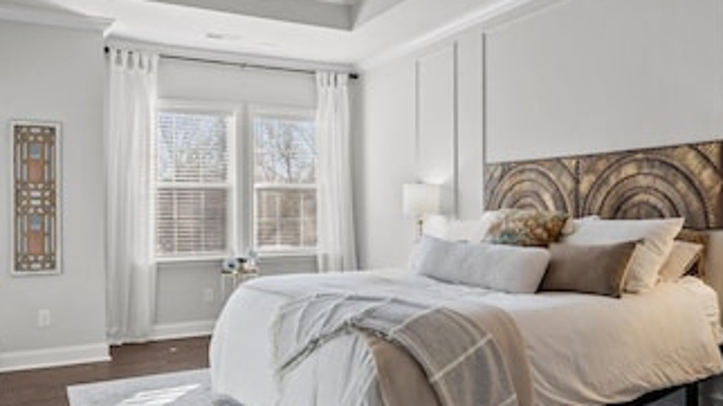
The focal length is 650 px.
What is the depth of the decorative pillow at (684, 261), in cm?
350.7
